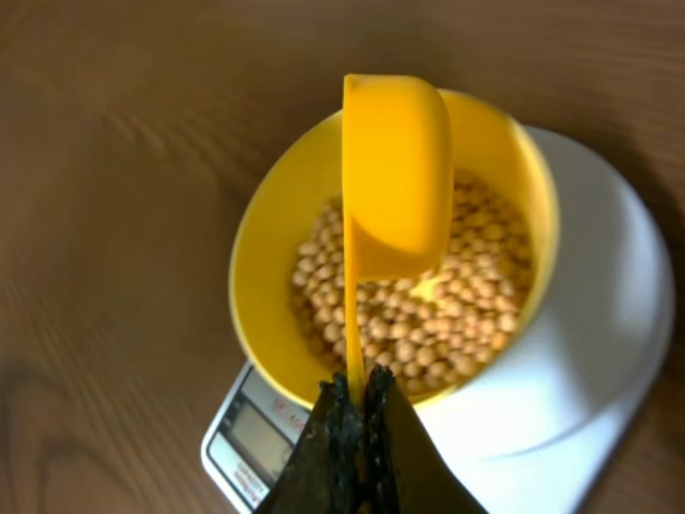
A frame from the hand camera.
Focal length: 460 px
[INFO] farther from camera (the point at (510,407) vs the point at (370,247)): the point at (510,407)
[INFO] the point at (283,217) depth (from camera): 20 cm
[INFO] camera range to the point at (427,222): 12 cm
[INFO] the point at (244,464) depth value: 22 cm
